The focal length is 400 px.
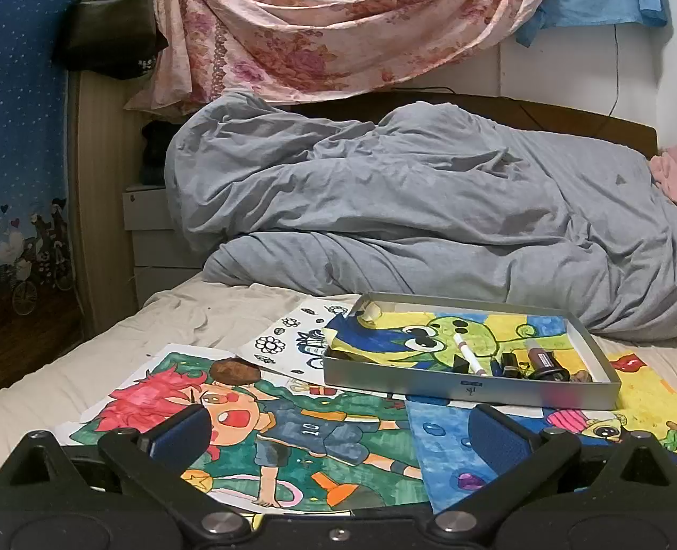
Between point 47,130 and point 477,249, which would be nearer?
point 477,249

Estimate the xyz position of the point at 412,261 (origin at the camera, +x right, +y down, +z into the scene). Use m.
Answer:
(0.125, -0.024, 0.673)

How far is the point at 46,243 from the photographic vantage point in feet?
2.859

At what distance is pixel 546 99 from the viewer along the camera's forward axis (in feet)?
4.155

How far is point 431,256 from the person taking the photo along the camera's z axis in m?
0.664

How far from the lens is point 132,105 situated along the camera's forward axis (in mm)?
1098

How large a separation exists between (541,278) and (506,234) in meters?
0.116

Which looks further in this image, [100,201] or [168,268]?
[168,268]

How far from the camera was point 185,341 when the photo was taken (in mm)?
537

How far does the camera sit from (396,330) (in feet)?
1.936

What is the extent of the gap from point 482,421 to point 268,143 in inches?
34.34

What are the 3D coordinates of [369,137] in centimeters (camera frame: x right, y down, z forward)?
(7.3, -33.3, 92.5)

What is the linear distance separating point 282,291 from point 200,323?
0.637 ft

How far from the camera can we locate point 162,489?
0.208ft

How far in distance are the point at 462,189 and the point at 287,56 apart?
857mm

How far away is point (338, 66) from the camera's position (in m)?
1.211

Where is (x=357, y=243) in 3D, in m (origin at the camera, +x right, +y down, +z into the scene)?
(0.036, -0.058, 0.733)

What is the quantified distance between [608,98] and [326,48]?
1.074 meters

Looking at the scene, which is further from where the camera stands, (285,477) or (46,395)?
(46,395)

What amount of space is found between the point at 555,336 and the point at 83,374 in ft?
2.227

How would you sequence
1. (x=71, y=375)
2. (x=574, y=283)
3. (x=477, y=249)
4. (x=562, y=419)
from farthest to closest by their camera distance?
1. (x=477, y=249)
2. (x=574, y=283)
3. (x=71, y=375)
4. (x=562, y=419)

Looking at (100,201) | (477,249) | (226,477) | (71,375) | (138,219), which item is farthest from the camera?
(138,219)

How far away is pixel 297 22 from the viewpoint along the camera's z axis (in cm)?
111.8
